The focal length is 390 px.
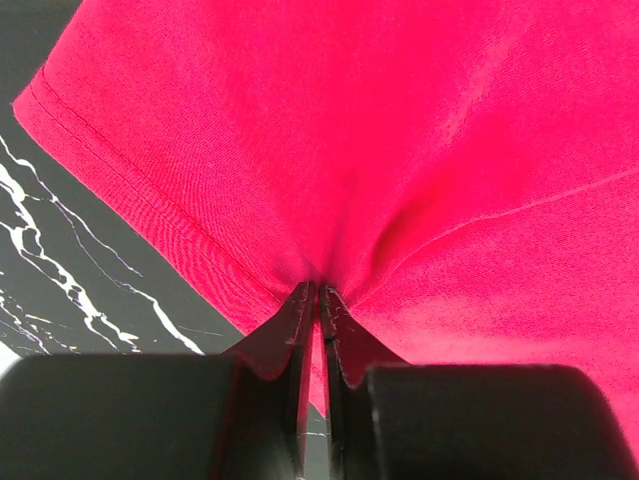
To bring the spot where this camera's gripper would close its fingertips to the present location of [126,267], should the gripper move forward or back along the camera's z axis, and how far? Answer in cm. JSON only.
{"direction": "forward", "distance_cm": 2.9}

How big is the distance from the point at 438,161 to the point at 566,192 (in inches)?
1.45

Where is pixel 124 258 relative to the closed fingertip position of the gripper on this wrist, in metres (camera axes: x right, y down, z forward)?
(-0.087, -0.013, 0.025)

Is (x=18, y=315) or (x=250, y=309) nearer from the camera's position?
(x=250, y=309)

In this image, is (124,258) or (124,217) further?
(124,258)

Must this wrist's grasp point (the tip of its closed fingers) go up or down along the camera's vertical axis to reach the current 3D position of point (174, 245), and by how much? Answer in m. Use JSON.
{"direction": "up", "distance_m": 0.019}

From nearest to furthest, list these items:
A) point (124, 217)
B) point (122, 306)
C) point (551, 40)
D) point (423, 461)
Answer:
point (423, 461) < point (551, 40) < point (124, 217) < point (122, 306)

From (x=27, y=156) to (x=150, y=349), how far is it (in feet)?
0.365

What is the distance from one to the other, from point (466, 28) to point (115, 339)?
221 mm

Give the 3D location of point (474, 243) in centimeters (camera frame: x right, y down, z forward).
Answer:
(4.9, 0.0, 12.5)

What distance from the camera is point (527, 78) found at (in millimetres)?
98

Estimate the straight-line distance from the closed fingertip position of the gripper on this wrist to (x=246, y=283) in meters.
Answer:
0.028

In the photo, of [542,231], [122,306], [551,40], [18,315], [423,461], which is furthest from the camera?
[18,315]

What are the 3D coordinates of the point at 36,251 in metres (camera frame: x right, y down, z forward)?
(-0.140, 0.004, 0.190)

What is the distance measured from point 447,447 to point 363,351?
5.5 centimetres

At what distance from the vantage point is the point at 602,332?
5.27 inches

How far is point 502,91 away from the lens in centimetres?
10.1

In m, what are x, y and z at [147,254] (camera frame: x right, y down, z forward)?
(-0.076, 0.005, 0.169)

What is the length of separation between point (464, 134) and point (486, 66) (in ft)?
0.059

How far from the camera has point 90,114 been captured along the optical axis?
131 millimetres

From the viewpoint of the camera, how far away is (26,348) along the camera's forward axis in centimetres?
25.2

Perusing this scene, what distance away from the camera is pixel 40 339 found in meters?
0.240

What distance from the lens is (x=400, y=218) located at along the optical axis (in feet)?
0.410

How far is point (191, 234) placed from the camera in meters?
0.145

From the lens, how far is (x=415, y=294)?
0.452ft

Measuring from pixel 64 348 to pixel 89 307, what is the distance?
58 millimetres

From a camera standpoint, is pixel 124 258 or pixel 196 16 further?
pixel 124 258
